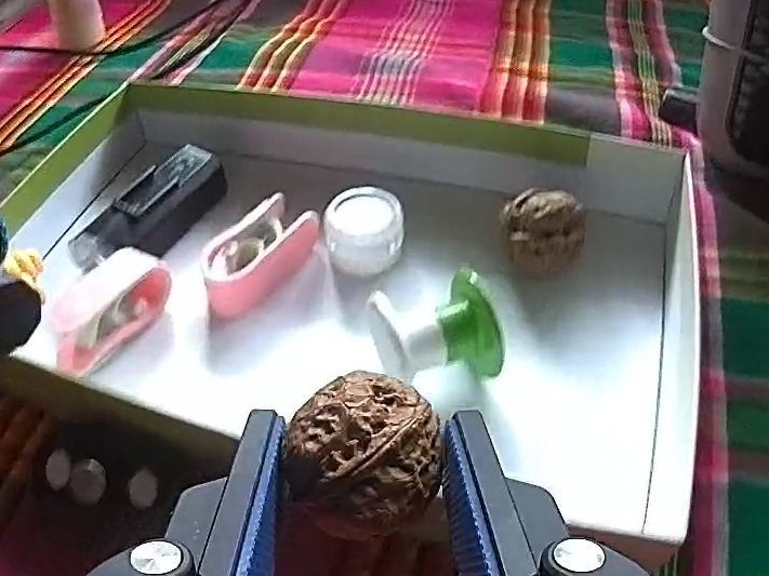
Should a planner that only sees the left half of the picture be able to grasp the box located at (593, 404)? Return JSON.
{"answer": "no"}
Which way should the box located at (593, 404) be pushed to move it toward the middle of the photo, left or right? Return JSON.
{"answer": "left"}
